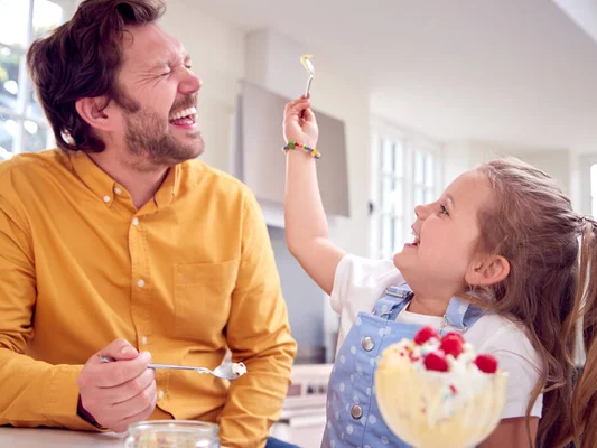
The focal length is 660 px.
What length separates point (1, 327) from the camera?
132cm

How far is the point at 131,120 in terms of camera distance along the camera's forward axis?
1.65 m

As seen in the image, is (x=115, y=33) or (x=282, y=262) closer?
(x=115, y=33)

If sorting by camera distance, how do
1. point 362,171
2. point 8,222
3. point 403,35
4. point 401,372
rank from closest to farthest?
point 401,372, point 8,222, point 403,35, point 362,171

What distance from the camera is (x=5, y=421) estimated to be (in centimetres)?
116

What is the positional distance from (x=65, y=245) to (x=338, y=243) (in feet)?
11.5

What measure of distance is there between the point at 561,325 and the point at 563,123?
528 cm

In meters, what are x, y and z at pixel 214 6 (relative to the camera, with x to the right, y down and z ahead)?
(-0.49, -1.27, 3.87)

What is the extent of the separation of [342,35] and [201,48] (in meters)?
0.92

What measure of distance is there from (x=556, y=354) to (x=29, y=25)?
2.94 meters

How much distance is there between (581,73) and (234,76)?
2.51 meters

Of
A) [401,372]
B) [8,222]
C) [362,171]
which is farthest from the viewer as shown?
[362,171]

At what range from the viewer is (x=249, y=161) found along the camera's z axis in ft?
12.9

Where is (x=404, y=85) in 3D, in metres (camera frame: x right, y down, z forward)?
(0.83, -1.08, 5.13)

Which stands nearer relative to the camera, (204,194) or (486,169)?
(486,169)

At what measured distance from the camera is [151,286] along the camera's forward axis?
4.84 ft

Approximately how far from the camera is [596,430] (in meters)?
1.01

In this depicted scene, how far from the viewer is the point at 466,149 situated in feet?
21.7

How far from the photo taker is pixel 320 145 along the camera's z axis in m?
4.46

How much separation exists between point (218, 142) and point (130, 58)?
234 cm

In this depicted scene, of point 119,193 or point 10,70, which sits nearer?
point 119,193

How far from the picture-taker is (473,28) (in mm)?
4032

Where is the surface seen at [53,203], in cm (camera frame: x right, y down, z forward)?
(-54, -5, 147)
